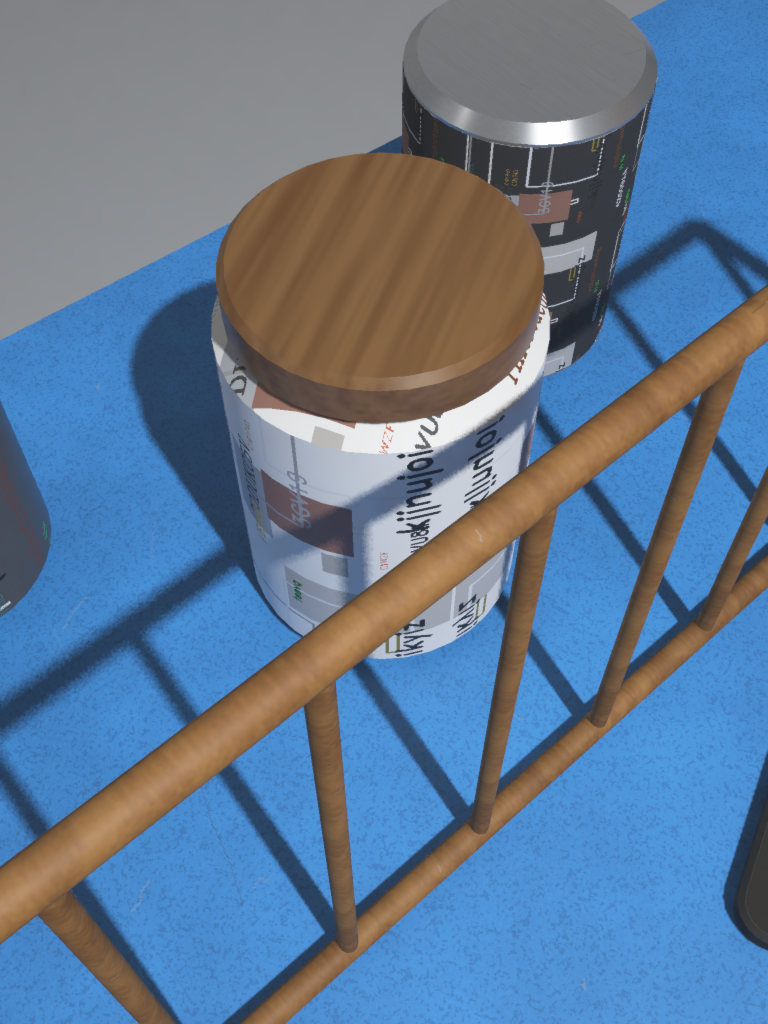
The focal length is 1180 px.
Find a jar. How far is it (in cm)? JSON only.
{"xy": [376, 376], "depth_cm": 25.0}
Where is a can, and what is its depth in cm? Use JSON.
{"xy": [540, 132], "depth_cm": 32.4}
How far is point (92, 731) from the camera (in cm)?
34.4
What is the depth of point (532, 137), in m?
0.324
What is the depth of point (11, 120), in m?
1.512
